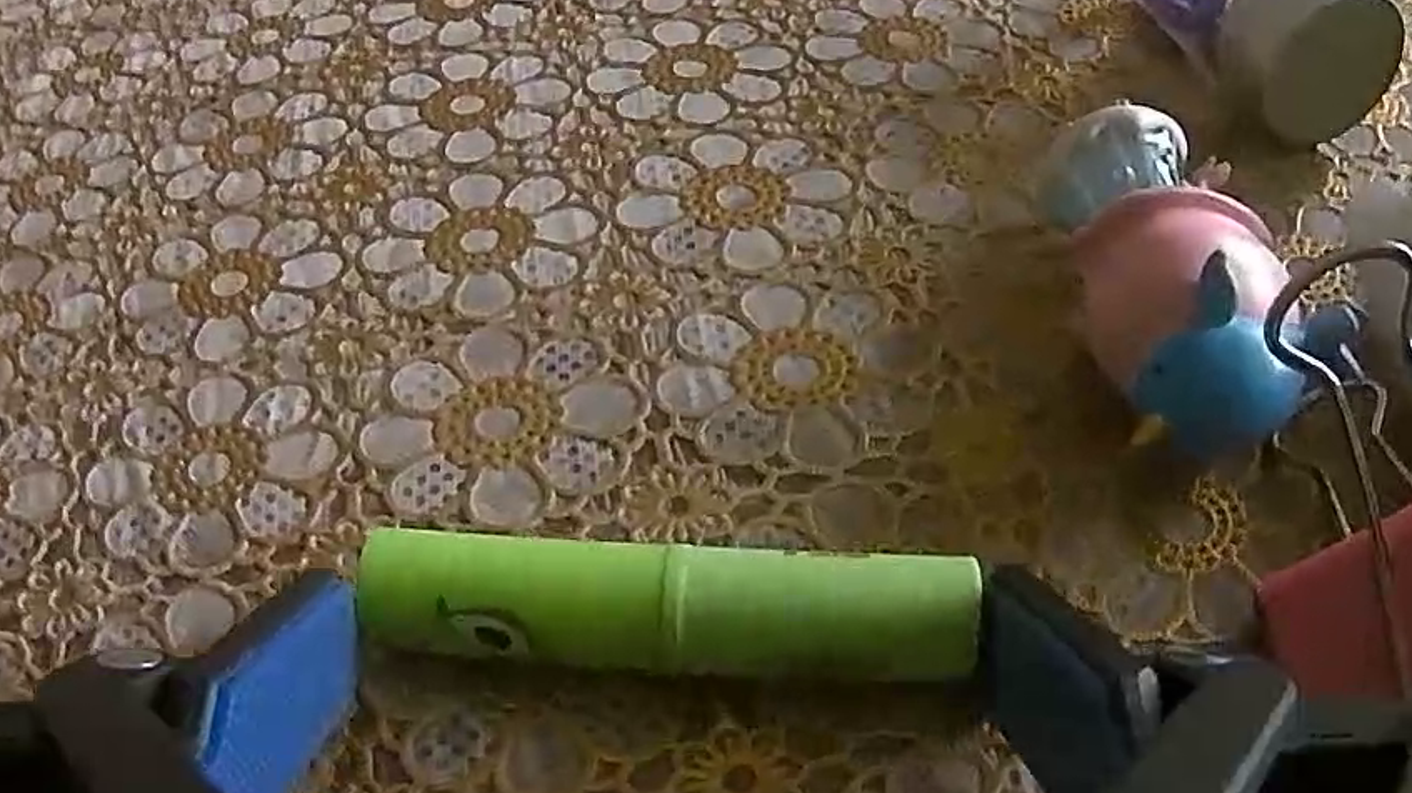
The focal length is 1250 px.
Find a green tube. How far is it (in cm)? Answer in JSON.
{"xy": [670, 608], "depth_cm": 15.2}
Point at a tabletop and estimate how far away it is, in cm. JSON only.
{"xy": [345, 117], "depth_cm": 26.6}
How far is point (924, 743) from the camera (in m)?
0.152
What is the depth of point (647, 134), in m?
0.253
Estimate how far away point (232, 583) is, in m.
0.178
